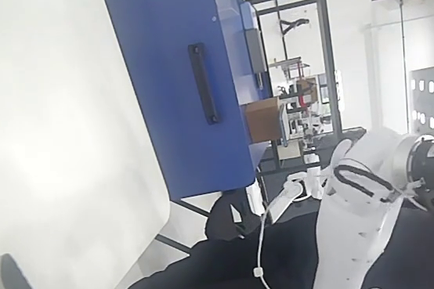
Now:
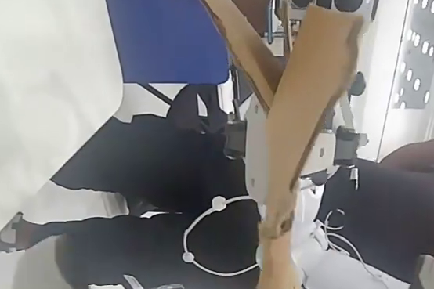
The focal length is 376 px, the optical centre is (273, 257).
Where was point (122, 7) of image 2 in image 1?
[162, 140]
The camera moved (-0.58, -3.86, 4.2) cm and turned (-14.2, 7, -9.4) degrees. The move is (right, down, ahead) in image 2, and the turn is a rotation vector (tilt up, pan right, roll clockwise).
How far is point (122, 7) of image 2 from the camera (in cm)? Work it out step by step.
In image 1: (162, 140)
Lens distortion: too large to triangulate
Depth by eye ≈ 56.8 cm
